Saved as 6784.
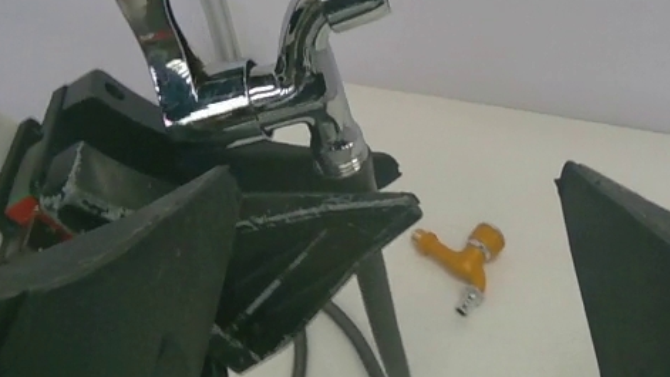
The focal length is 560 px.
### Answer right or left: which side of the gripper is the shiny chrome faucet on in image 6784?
left

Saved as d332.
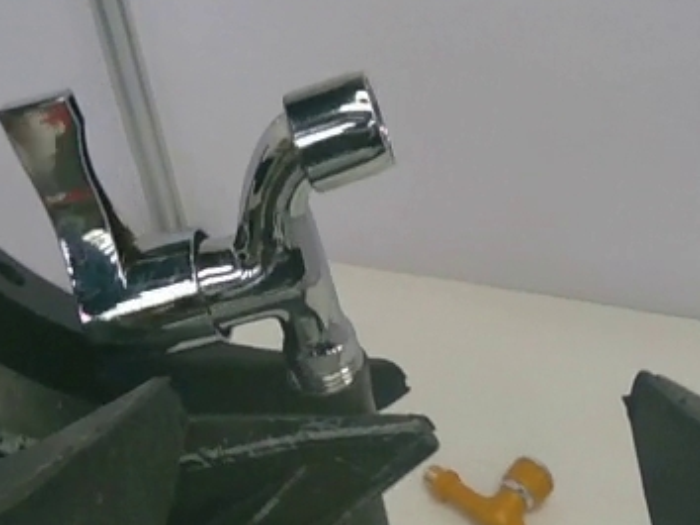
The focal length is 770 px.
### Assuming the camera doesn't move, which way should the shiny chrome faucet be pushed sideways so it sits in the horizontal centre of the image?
right

